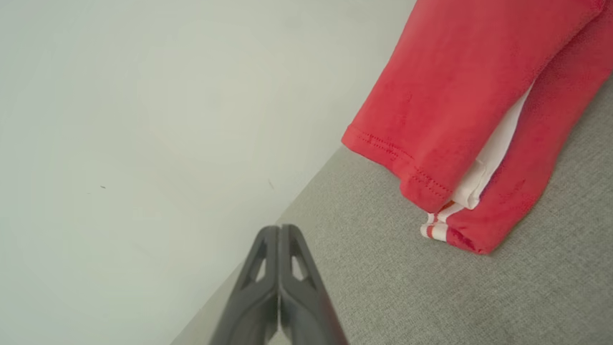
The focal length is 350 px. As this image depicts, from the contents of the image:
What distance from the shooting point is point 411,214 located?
0.274 metres

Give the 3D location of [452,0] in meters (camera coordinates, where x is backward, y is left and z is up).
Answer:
(-0.241, -0.091, 0.107)

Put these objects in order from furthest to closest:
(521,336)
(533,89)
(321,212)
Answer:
(321,212), (533,89), (521,336)

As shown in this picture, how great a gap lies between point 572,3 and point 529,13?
0.020m

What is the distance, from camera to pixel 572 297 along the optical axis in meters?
0.155

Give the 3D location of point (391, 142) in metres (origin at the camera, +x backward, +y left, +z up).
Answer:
(-0.256, -0.059, 0.021)

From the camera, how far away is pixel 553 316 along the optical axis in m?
0.155

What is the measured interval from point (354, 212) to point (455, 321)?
0.550ft

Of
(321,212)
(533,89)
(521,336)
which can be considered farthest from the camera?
(321,212)

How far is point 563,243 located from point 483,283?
0.141 ft

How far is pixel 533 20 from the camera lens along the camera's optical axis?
207mm

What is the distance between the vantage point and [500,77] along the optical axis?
0.208m

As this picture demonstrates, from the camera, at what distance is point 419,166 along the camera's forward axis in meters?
0.225

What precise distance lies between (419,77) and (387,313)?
0.159 meters

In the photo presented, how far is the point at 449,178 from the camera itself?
8.30 inches

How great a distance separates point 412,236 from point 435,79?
10.7 centimetres

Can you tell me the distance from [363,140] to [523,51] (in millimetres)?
111

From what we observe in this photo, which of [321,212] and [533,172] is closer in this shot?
[533,172]

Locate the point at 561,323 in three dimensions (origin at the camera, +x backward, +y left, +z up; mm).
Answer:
(-151, -114, -67)

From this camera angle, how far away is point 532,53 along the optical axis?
0.204 metres

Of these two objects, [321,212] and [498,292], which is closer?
[498,292]

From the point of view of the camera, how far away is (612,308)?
0.141 m
